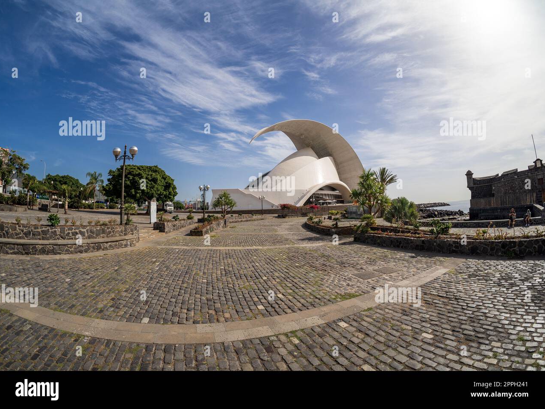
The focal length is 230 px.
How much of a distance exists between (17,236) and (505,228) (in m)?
30.5

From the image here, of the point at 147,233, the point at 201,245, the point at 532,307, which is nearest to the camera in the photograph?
the point at 532,307

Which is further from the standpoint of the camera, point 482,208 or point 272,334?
point 482,208

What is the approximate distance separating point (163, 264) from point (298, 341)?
22.2ft

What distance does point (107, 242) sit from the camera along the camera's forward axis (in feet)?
36.8

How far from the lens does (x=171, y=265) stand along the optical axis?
8.52 m

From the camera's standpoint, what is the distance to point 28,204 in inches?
1256

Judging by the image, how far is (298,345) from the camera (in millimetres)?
3530

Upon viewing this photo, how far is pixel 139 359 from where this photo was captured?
10.3ft

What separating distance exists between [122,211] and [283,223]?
67.1ft

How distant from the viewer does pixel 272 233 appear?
1888 cm

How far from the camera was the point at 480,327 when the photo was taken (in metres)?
3.88

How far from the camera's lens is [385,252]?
36.2ft

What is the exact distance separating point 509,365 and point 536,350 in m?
0.68

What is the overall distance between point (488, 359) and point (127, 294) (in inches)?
275

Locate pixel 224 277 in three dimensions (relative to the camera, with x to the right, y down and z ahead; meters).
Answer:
(-1.50, 2.28, 7.08)

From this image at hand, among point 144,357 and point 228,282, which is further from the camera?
point 228,282

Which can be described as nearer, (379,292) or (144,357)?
(144,357)

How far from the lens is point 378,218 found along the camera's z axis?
3252 cm

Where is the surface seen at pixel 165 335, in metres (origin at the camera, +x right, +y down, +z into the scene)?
(-1.80, 2.19, 3.78)

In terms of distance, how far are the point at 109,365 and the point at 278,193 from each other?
2244 inches

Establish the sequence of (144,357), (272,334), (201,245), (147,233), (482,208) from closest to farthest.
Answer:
(144,357) → (272,334) → (201,245) → (147,233) → (482,208)
